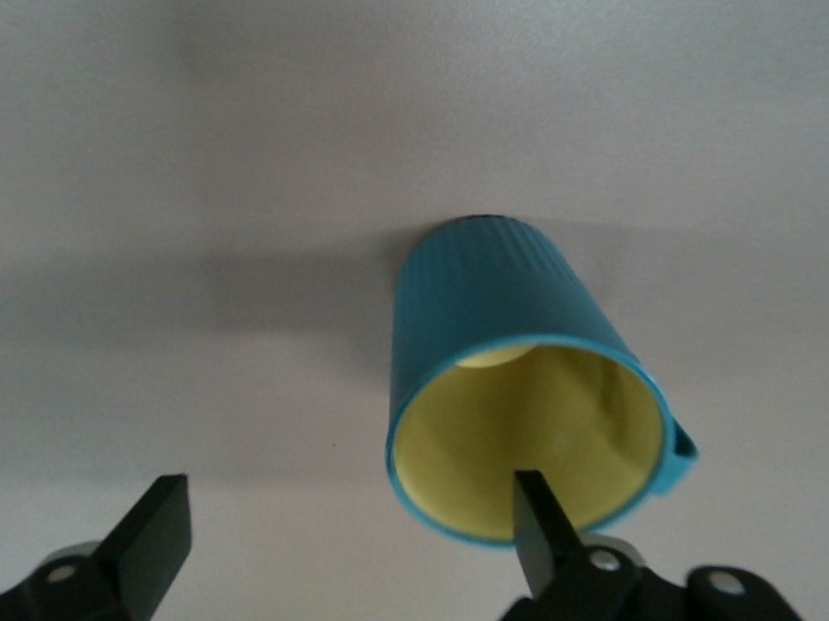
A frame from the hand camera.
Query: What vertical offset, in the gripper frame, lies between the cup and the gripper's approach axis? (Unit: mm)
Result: From the hand camera's perspective, the cup is offset from the gripper centerline by 54 mm up.
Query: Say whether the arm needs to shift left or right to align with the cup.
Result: The cup is positioned to the gripper's right.
